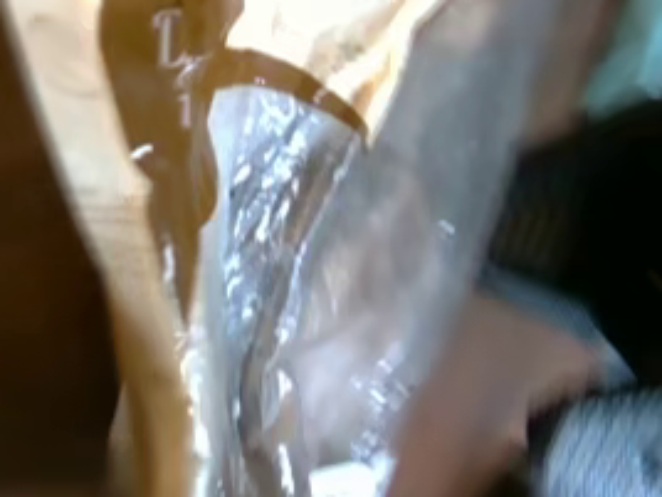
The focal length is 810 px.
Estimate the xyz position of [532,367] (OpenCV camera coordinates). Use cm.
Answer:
(11.5, 7.0, 49.5)

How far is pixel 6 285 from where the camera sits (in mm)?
103

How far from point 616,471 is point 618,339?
8.4 cm

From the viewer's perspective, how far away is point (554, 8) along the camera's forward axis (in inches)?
10.59

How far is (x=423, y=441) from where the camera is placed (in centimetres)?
34.7

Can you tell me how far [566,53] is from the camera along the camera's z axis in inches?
11.96

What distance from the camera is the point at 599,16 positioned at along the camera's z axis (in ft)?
1.055

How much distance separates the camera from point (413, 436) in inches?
12.89

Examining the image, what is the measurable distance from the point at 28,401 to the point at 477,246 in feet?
0.416

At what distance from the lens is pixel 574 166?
0.658ft

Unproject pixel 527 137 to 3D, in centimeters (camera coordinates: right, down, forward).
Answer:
(6.8, -3.9, 30.0)

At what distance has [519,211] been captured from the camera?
0.206 meters

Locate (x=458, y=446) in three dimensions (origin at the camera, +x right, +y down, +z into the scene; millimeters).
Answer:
(61, 98, 409)

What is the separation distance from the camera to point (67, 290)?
0.114 m
